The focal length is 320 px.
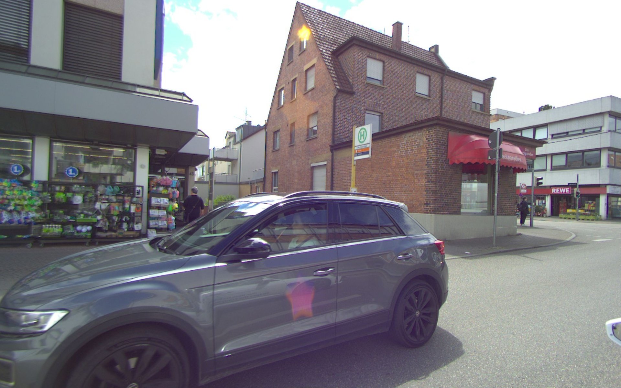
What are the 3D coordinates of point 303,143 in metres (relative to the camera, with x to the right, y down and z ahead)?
(-0.58, -3.22, 20.02)

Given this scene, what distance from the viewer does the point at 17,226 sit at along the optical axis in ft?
24.7

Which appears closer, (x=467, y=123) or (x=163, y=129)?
(x=163, y=129)

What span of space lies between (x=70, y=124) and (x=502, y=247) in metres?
12.2

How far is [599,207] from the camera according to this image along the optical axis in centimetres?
3351

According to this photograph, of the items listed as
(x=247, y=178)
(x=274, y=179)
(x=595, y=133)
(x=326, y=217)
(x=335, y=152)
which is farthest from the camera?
(x=595, y=133)

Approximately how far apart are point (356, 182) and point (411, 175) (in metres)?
3.42

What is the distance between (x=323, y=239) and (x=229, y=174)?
32.2 meters

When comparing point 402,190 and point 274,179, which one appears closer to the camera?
point 402,190

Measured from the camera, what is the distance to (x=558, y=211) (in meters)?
35.8

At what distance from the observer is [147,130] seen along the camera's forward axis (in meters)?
8.13

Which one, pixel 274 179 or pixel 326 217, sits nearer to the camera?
pixel 326 217

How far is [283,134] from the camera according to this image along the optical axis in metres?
22.7

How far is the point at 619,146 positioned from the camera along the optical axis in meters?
33.9

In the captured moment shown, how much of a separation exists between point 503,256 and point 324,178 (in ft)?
33.9

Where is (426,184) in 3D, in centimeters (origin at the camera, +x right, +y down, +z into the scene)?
(408, -40, 1141)

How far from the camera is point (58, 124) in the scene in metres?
7.31

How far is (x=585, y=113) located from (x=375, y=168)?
34988 mm

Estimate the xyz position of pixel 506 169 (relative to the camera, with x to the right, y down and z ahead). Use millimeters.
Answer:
(8142, -1102, 13406)

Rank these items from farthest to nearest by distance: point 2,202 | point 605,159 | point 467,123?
point 605,159 → point 467,123 → point 2,202

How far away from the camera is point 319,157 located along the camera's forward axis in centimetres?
1815

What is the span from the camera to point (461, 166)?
14.3 meters

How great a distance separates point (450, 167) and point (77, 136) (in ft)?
38.0
